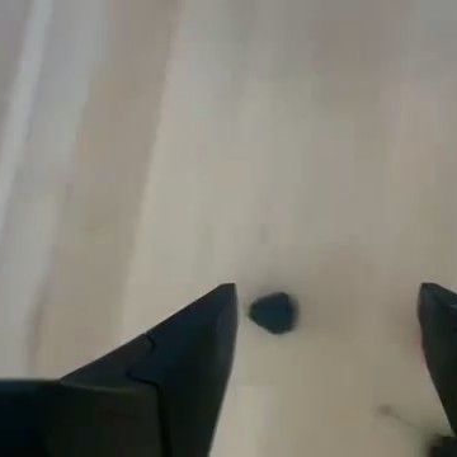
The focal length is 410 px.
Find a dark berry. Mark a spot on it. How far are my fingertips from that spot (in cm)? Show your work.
Where the fingertips would meet: pixel (319, 304), depth ≈ 11.0 cm
Dark berry: pixel (274, 312), depth ≈ 23.0 cm
Forward = object depth − fingertip depth = 23.0 − 11.0 = 12.0 cm
Right of the fingertips ≈ -1.4 cm
Down from the fingertips ≈ 2.6 cm
Straight-line distance = √(forward² + right² + down²) = √(12.0² + (-1.4)² + 2.6²) = 12.4 cm
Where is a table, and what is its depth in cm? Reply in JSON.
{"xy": [380, 152], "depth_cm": 24.4}
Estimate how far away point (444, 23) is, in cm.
25.0
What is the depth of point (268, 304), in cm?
23.1
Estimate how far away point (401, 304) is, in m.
0.236
